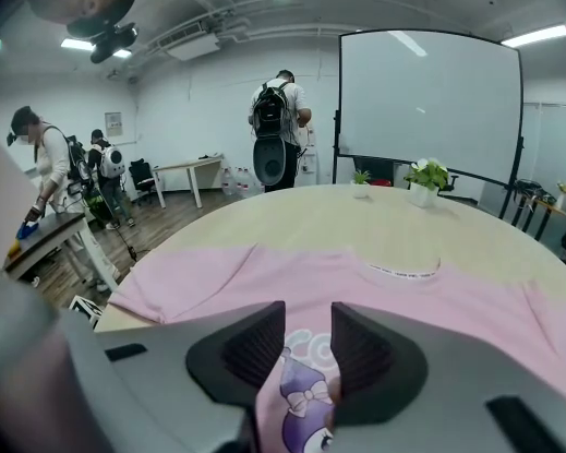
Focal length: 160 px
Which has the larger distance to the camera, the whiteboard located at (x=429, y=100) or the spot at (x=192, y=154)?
The spot at (x=192, y=154)
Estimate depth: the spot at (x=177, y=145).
129.2in
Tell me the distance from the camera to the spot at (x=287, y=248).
10.6in
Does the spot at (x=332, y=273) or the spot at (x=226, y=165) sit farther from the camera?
The spot at (x=226, y=165)
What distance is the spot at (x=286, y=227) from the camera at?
13.4in
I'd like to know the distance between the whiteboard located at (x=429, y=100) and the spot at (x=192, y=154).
157.6in
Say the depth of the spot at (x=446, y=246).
8.7in
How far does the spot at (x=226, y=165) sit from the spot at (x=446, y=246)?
141.1in
